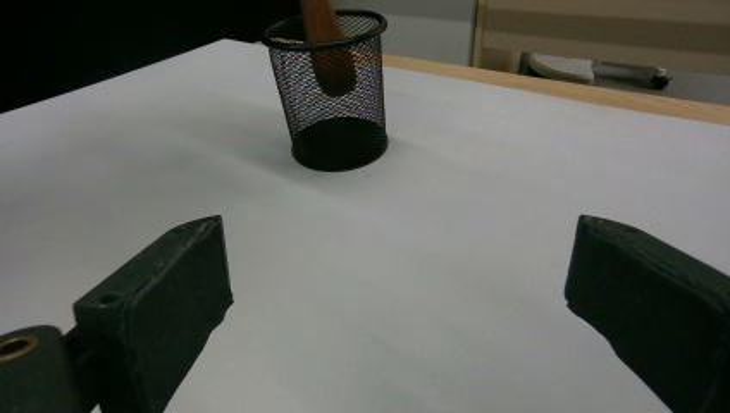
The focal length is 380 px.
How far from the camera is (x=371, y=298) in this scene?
0.648ft

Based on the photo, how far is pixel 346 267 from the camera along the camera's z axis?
0.22 m

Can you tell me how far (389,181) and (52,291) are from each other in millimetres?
221

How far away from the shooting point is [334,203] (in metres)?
0.26

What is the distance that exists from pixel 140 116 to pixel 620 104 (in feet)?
1.68

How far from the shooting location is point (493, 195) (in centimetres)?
25.7

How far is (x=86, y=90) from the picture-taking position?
1.613ft

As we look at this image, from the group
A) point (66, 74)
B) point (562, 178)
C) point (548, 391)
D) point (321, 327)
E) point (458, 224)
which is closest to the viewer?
point (548, 391)

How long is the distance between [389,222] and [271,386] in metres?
0.12

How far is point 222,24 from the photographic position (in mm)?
1168

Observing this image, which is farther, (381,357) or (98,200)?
(98,200)

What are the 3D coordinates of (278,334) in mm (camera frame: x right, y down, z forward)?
(-43, 64, 185)

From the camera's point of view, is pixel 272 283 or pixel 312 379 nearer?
pixel 312 379

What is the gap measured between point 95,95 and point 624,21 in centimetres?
137.5

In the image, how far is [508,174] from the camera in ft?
0.90

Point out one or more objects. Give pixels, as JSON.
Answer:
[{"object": "mesh cup", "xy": [336, 95]}]

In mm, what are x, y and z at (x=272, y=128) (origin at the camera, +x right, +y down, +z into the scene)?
(-88, -75, 362)

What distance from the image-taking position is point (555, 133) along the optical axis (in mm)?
314
